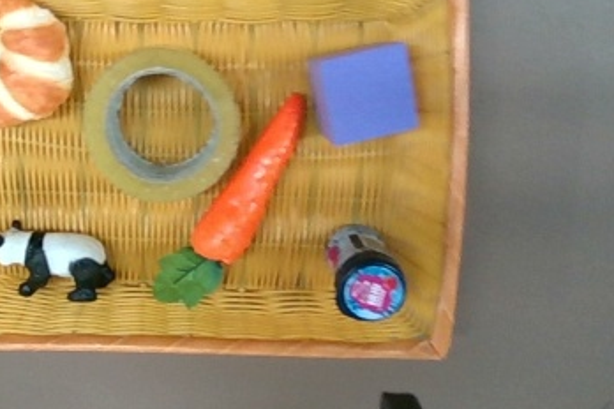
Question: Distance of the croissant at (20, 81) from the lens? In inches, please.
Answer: 18.9 inches

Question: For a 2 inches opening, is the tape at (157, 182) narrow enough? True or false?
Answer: False

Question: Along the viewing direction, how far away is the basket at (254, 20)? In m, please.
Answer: 0.516 meters

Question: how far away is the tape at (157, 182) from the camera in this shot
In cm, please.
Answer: 49.8 centimeters

